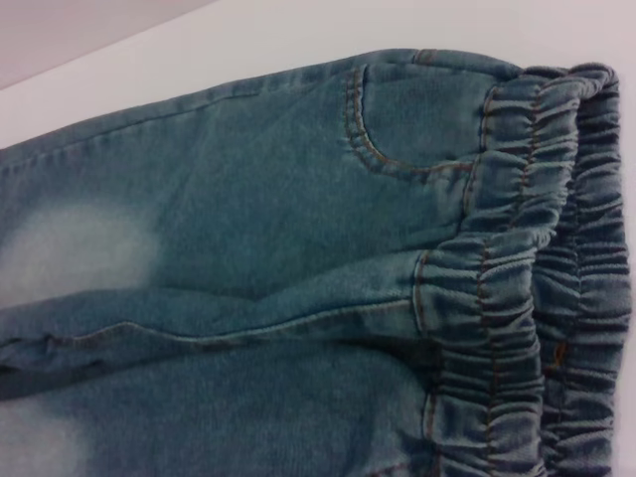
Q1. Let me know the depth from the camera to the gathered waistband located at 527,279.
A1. 23.2 centimetres.

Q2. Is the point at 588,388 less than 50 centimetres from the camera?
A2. Yes.

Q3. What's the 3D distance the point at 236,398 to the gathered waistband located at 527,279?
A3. 14.9 centimetres.

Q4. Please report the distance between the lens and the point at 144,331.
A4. 30.9 centimetres.

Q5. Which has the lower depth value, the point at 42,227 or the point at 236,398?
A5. The point at 236,398.

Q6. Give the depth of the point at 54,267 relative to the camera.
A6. 41.9 centimetres.

